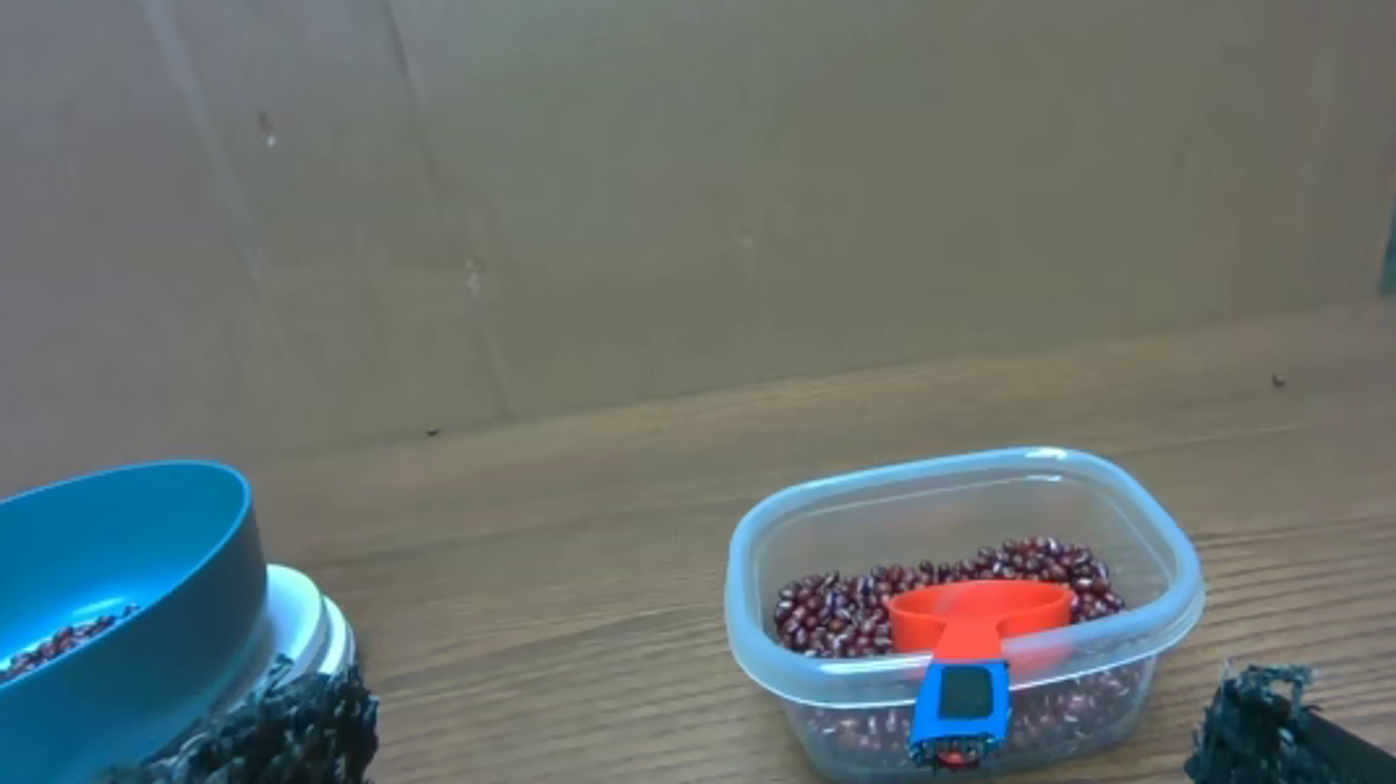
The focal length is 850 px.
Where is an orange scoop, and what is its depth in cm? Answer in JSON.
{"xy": [976, 623], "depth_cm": 27.1}
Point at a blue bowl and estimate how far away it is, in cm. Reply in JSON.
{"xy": [134, 534], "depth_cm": 39.3}
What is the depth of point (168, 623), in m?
0.290
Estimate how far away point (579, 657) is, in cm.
38.6
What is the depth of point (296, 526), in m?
0.531
